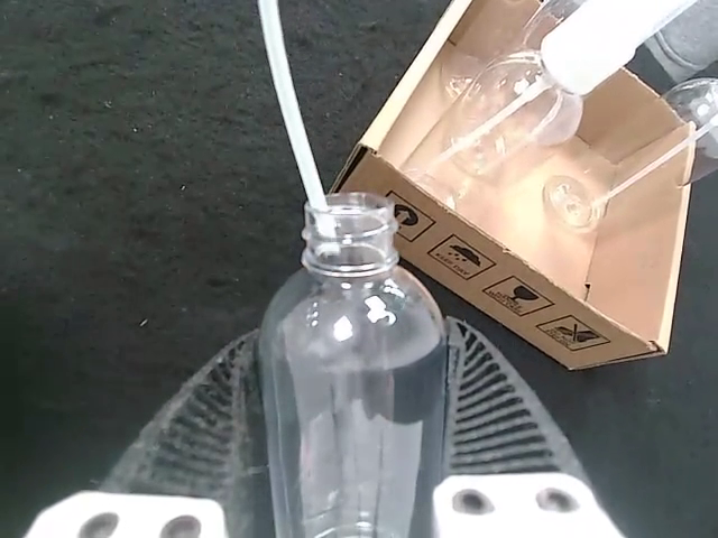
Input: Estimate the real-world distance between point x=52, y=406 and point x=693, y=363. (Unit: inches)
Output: That's roughly 12.6 inches.
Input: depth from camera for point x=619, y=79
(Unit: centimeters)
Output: 27.4 centimeters, roughly.
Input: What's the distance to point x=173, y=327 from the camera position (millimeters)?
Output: Approximately 196 millimeters.
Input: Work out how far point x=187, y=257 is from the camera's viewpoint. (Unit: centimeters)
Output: 20.8 centimeters from the camera.
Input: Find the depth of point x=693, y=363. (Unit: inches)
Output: Estimated at 11.5 inches.
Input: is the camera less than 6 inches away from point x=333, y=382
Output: Yes
